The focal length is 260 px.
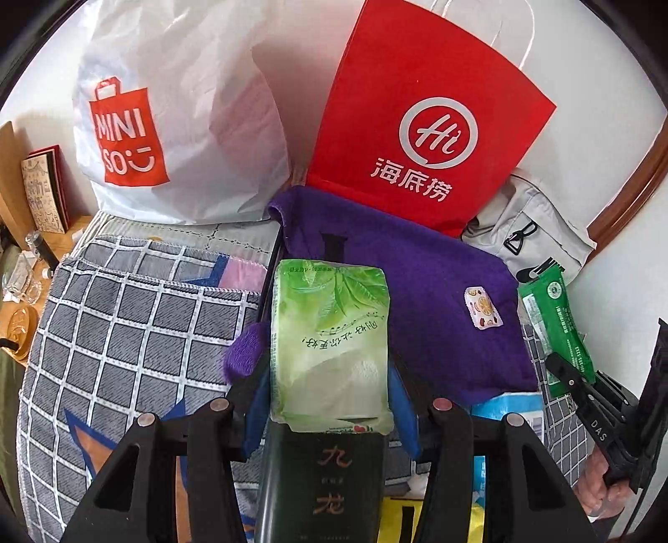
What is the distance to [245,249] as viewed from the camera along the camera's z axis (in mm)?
261

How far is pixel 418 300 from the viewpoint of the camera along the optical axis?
0.948 feet

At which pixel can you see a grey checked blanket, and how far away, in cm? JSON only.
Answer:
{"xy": [138, 330], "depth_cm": 18.3}

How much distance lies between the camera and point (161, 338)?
0.188 m

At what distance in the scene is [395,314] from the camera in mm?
270

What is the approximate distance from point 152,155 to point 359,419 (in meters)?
0.223

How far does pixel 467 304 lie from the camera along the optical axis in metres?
0.311

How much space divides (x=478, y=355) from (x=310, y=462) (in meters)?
0.245

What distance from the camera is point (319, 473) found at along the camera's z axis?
0.124m

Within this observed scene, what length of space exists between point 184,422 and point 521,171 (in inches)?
16.99

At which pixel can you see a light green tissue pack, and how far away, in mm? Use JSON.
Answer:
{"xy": [330, 343], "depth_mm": 111}

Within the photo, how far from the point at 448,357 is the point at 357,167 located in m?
0.235

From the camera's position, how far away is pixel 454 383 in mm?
246

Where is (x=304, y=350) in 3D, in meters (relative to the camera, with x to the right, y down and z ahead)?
(-0.011, 0.026, 0.108)

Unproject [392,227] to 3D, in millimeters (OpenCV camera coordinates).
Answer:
(78, -78, 307)

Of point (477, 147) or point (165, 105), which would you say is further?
point (477, 147)

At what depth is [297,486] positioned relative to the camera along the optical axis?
0.117 meters

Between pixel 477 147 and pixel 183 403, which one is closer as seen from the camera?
pixel 183 403

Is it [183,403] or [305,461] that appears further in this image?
[183,403]
